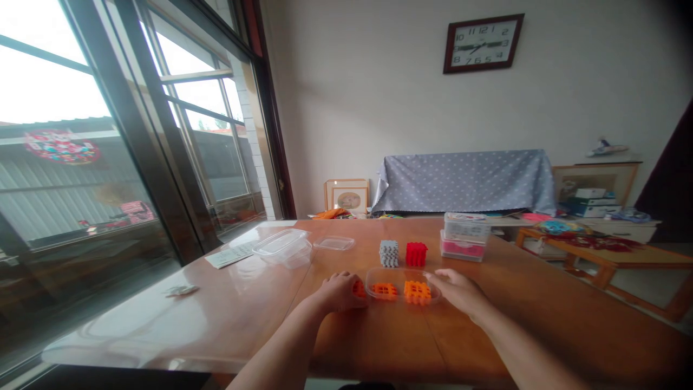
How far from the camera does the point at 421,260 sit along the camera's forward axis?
0.539 m

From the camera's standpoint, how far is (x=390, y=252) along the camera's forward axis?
21.42 inches

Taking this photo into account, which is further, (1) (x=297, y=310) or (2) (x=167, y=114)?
(2) (x=167, y=114)

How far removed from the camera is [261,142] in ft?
5.083

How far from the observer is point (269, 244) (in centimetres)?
56.5

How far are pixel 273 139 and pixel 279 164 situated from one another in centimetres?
29.1

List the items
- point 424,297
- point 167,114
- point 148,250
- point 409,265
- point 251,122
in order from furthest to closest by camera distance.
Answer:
1. point 251,122
2. point 148,250
3. point 167,114
4. point 409,265
5. point 424,297

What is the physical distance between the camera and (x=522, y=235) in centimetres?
145.2

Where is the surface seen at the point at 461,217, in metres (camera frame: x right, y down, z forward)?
(0.367, 0.074, 0.558)

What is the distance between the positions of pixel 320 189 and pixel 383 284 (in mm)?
1625

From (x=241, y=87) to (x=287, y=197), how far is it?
4.108ft

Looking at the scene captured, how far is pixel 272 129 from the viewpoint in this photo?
1.486 metres

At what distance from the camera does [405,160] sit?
1517 millimetres

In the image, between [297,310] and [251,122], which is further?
[251,122]

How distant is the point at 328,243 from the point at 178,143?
35.06 inches

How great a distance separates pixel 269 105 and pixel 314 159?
0.698m

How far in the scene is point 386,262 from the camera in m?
0.550

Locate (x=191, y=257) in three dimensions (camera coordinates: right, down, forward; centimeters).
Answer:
(-78.4, 38.0, 86.6)

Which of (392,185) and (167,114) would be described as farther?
(392,185)

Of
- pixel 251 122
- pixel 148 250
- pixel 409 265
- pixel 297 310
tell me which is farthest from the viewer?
pixel 251 122

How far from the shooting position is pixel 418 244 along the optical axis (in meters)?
0.550

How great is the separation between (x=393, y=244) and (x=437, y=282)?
19.3 cm

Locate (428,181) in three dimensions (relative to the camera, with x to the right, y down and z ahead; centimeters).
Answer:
(73.7, -22.3, 158.6)
